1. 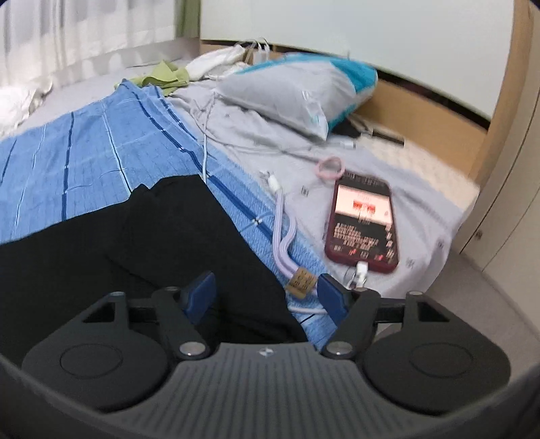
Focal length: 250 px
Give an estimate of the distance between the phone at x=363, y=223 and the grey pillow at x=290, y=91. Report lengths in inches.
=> 10.9 inches
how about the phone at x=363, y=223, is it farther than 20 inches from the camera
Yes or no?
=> no
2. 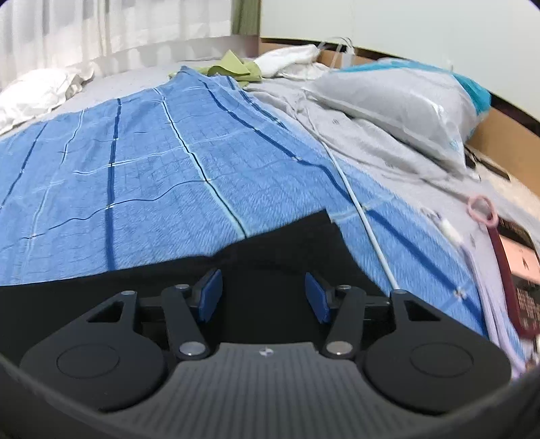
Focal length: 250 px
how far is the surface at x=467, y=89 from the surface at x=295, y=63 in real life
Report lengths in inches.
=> 22.4 inches
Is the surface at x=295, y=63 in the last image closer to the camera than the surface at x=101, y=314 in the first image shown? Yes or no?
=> no
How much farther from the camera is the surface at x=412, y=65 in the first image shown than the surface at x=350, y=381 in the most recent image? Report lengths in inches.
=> 14.2 inches
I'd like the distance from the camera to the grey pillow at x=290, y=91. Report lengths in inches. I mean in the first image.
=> 16.0 inches
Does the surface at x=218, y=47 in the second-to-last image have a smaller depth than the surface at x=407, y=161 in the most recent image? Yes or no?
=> no
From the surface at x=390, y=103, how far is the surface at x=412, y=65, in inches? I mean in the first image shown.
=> 4.3 inches
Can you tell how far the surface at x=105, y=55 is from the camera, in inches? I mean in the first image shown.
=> 43.9 inches
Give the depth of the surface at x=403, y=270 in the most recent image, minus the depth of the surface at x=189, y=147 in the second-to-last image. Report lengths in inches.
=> -8.3 inches
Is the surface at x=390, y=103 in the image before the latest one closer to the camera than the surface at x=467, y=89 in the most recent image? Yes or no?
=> no
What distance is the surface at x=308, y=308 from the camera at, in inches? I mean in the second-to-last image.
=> 7.3 inches
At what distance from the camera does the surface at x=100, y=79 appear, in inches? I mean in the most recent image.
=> 41.5 inches
